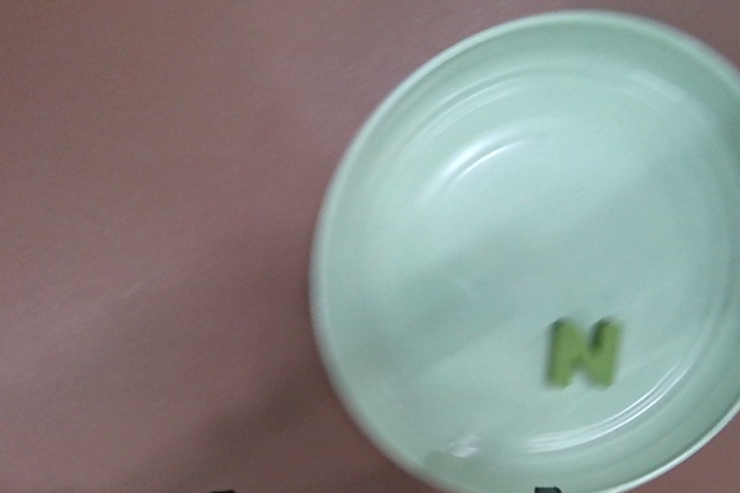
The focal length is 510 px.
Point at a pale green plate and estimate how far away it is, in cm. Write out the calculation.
Position in the image: (390, 169)
Endpoints: (407, 470), (707, 50)
Apparent size = √((707 - 407)² + (470 - 50)²) = 516 px
Physical size ≈ 19.8 cm
Distance from the camera = focal length × physical size / apparent size = 510 × 19.8 / 516 = 19.6 cm
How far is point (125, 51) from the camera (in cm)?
19.4
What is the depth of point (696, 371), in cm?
23.1
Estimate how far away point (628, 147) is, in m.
0.211
